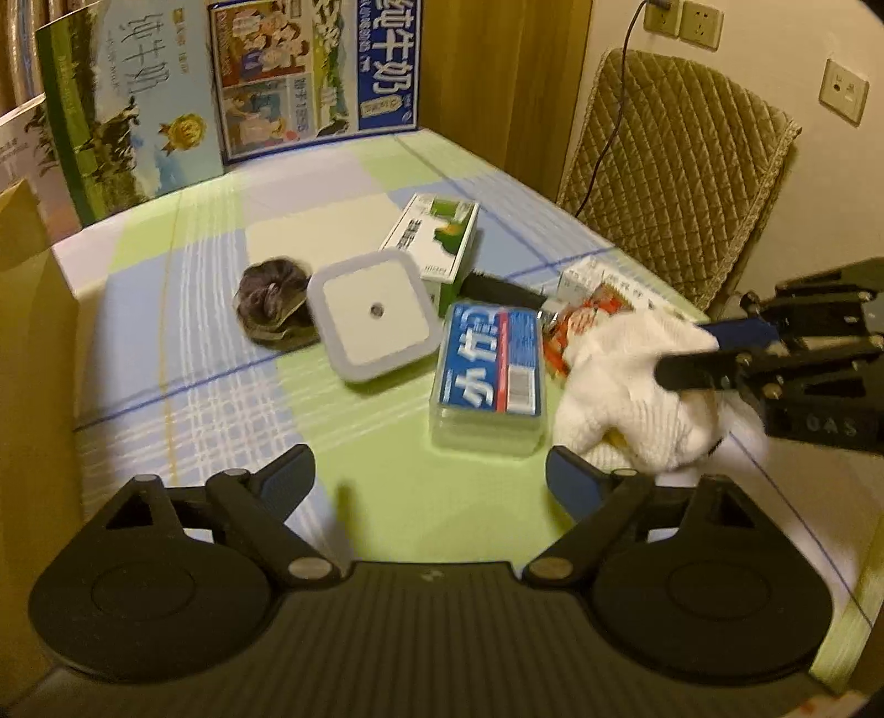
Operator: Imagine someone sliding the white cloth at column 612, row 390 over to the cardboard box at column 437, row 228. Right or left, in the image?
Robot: left
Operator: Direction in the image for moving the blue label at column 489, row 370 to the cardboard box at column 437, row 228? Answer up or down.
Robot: up
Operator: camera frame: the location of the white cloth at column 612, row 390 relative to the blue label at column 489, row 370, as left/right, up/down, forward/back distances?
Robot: 53 millimeters right; 8 millimeters down; 28 millimeters back
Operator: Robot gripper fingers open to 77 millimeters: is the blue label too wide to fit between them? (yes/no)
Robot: no
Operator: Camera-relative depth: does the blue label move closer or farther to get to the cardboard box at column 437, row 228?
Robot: farther
